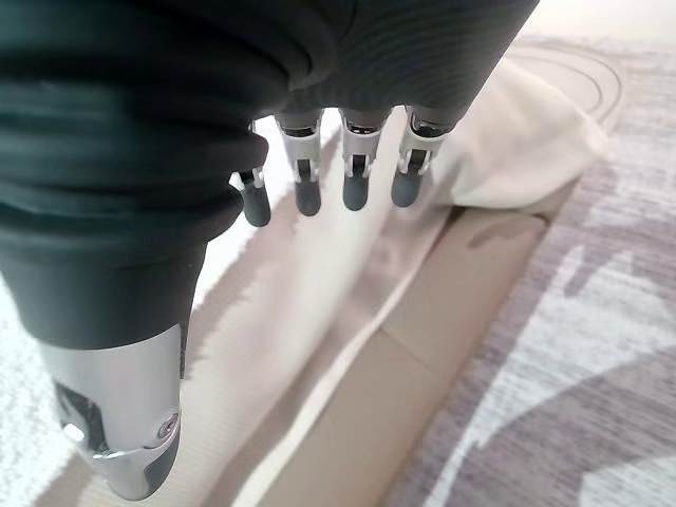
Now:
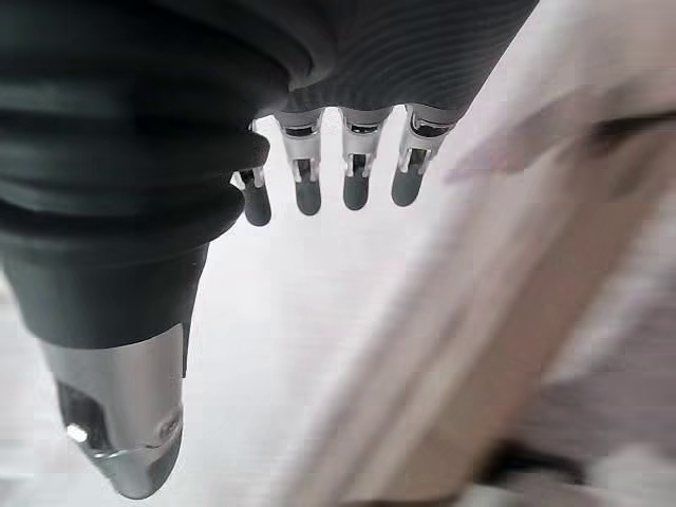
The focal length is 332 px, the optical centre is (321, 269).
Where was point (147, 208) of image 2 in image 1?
on the gripper
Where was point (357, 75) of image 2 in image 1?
on the gripper
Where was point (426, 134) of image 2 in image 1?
on the gripper
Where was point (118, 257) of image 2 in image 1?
on the gripper
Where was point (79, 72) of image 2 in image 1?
on the gripper
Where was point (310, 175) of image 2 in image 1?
on the gripper
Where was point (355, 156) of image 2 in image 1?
on the gripper
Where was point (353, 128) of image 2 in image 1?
on the gripper
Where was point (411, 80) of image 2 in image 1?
on the gripper
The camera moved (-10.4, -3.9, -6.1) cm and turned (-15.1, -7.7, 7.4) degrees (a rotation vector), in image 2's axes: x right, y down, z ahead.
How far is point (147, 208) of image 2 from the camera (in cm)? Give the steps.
Same point in image 1: it moves with the camera, so can't triangulate
Depth ≈ 5.1 cm
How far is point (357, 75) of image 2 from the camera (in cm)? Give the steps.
Same point in image 1: it moves with the camera, so can't triangulate
Depth ≈ 8.3 cm
